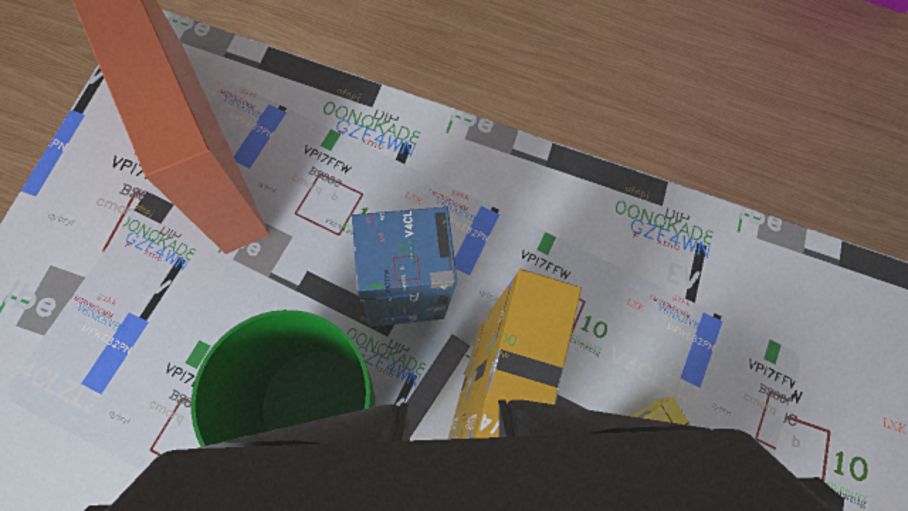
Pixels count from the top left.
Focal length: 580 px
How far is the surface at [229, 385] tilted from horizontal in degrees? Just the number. 88
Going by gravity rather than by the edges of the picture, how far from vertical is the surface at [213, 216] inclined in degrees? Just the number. 0
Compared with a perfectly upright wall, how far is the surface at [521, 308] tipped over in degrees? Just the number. 90
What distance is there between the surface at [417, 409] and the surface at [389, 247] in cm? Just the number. 12
